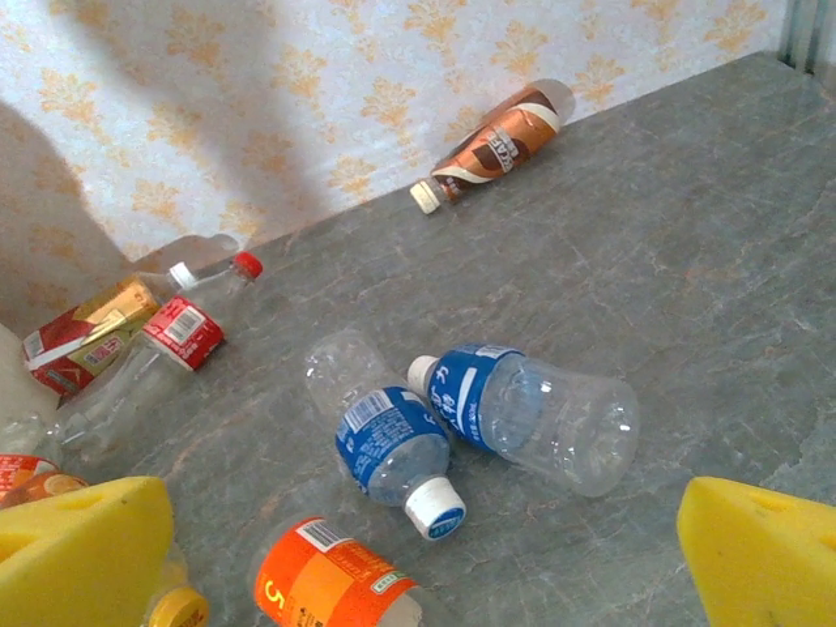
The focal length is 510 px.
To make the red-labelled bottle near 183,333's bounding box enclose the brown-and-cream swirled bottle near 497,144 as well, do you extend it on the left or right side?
right

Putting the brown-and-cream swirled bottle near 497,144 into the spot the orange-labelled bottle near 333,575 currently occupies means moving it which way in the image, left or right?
left

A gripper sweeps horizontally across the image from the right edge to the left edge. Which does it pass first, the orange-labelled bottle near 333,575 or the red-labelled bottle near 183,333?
the orange-labelled bottle

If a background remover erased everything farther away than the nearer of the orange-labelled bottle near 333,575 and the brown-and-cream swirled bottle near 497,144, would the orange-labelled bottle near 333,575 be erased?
no

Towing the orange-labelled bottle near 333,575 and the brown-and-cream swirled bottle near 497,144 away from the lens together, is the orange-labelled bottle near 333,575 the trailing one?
yes

